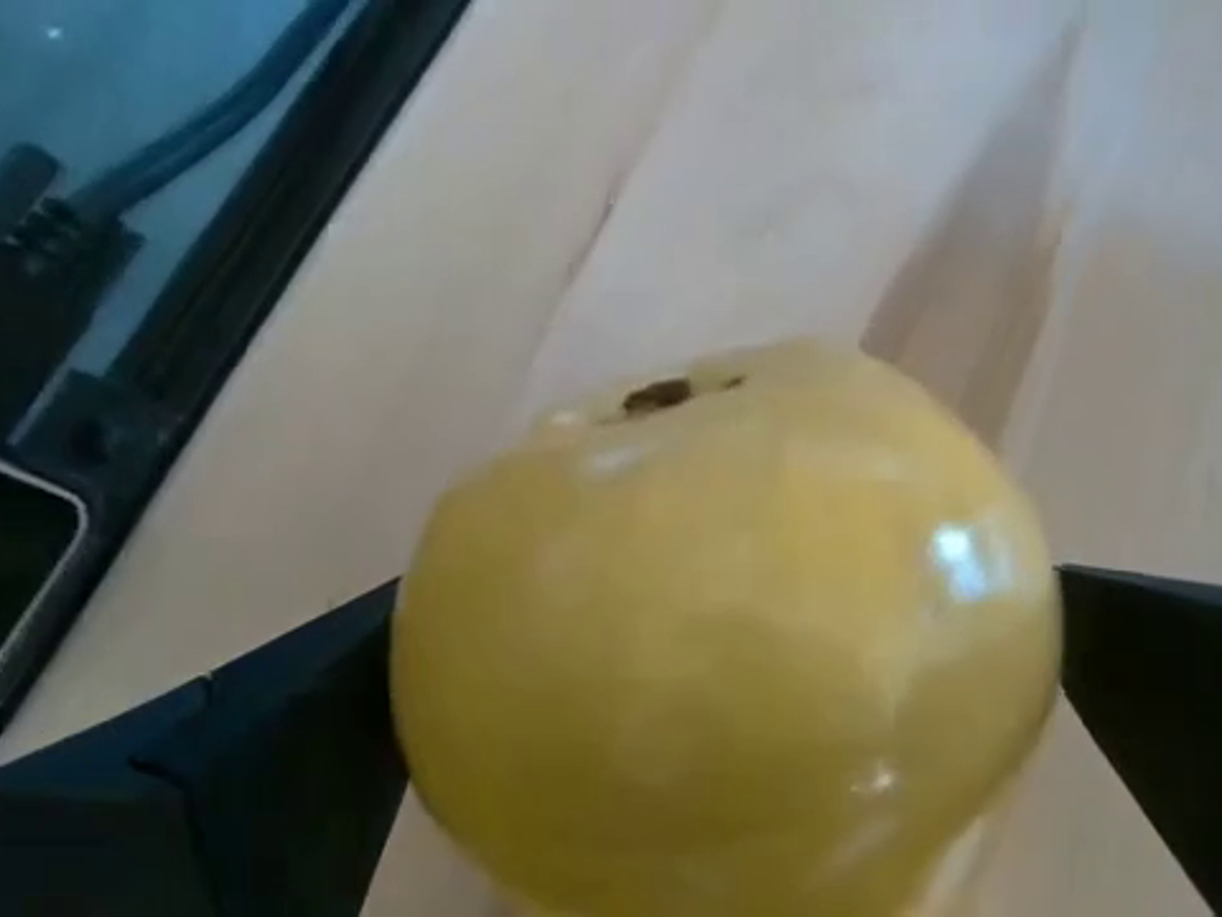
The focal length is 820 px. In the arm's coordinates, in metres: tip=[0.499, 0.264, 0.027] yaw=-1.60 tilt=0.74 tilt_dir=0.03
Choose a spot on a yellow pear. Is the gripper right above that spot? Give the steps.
Yellow pear: at (719, 625)
Spot straight below the gripper: (749, 601)
Gap right in the image ≈ -0.004 m
Gap up in the image ≈ -0.011 m
Image right, in the arm's axes = (cos(yaw), sin(yaw)) = (cos(-1.60), sin(-1.60)) = (-0.029, -1.000)
Image up, in the arm's axes = (-sin(yaw), cos(yaw)) = (1.000, -0.029)
Move = gap right × image right + gap up × image up = -0.004 × (-0.029, -1.000) + (-0.011) × (1.000, -0.029) = (-0.011, 0.004) m
Target = tip + move = (0.499, 0.264) + (-0.011, 0.004) = (0.488, 0.268) m
Length of the move = √((-0.011)² + 0.004²) = 0.012 m
Lined up (within 0.02 m)? 0.012 < 0.02, so yes
